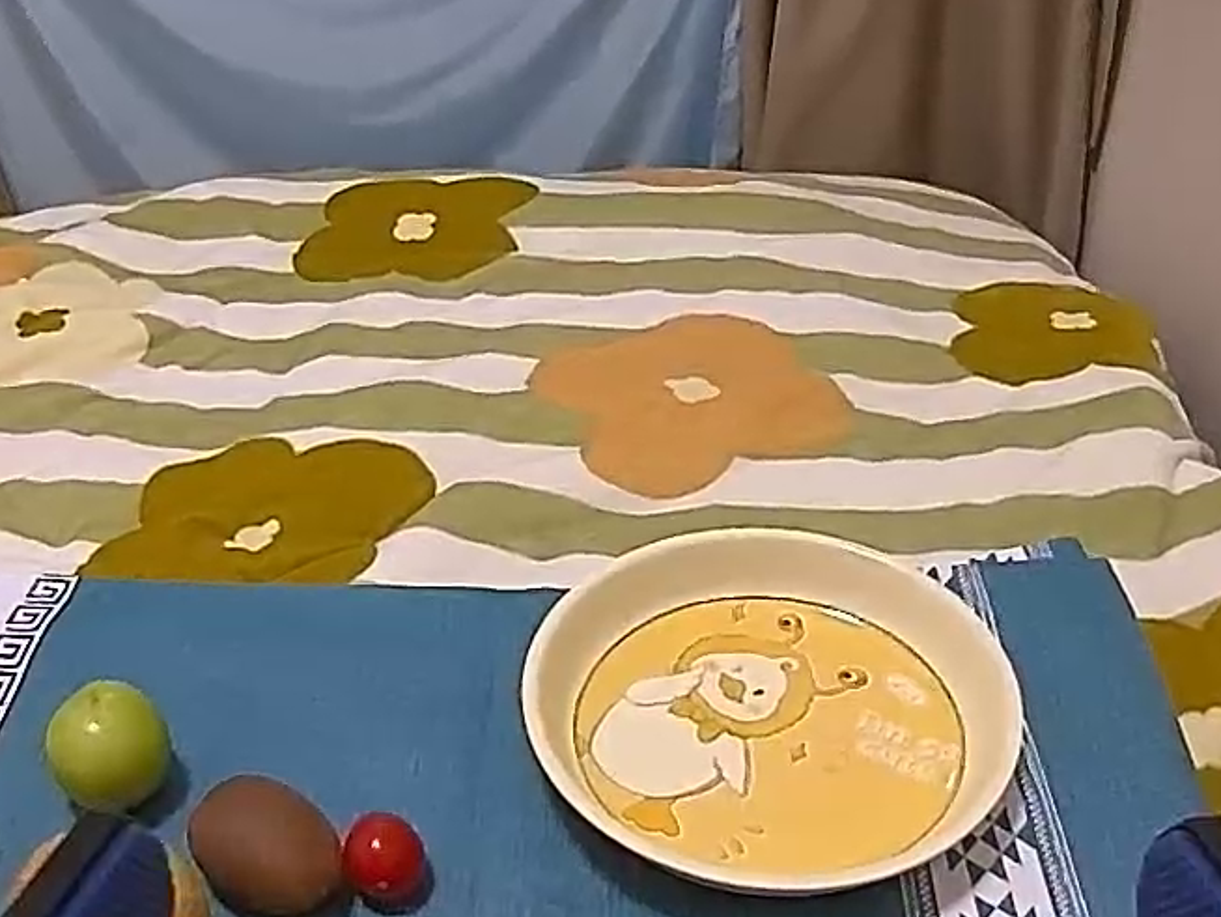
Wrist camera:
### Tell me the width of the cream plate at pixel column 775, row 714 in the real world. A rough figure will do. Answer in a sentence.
I'd put it at 20 cm.

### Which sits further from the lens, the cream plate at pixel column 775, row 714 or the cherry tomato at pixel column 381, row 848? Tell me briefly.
The cream plate.

